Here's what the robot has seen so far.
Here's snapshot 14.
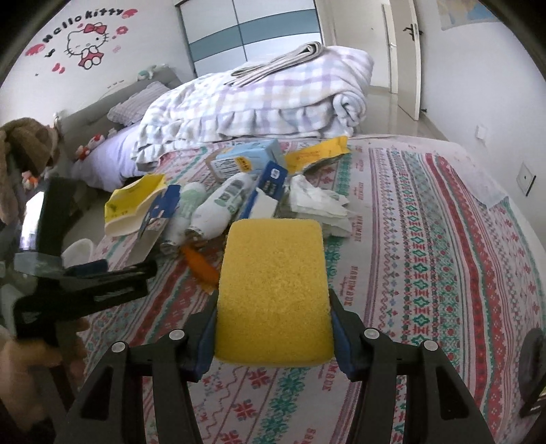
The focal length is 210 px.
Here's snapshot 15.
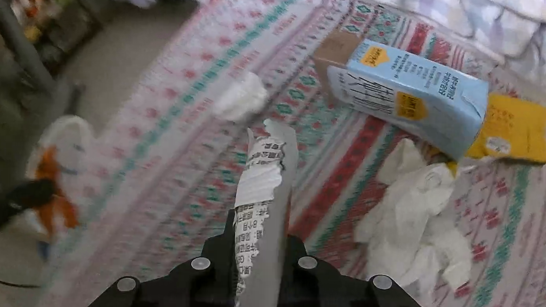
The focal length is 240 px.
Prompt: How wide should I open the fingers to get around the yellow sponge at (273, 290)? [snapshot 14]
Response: approximately 5.6 cm

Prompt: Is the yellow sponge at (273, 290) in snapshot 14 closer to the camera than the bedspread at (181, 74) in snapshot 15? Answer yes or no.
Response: yes

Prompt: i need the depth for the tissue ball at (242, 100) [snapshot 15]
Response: approximately 18.5 cm

